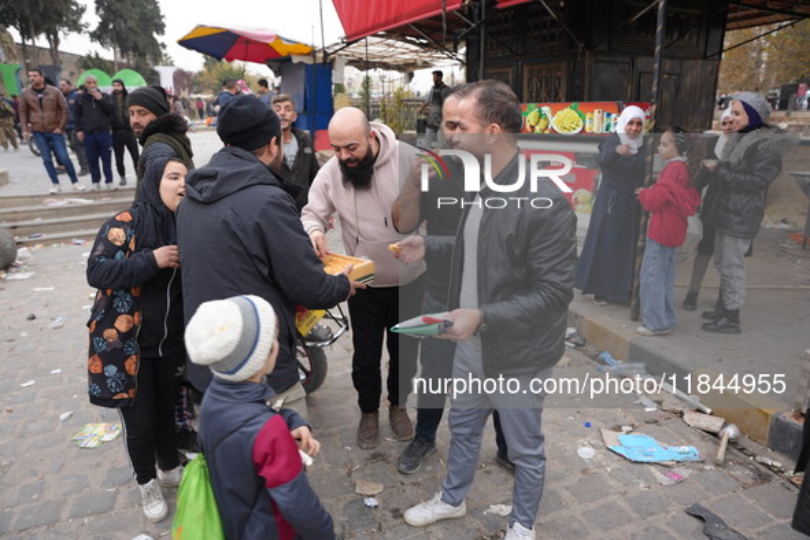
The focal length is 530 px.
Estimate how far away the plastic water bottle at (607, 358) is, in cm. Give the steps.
Opposite edges: (599, 353), (615, 365)
Actual span ≈ 16.8 cm
Span in pixels = √((615 − 599)² + (365 − 353)²) = 20 px
Distance from the camera = focal length × actual span ÷ span in pixels = 530 × 16.8 ÷ 20 = 445.2 cm
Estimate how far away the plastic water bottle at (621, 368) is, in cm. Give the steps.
Opposite edges: (597, 369), (645, 369)
Actual span ≈ 38.3 cm
Span in pixels = 645 − 597 = 48 px
Distance from the camera = focal length × actual span ÷ span in pixels = 530 × 38.3 ÷ 48 = 422.9 cm
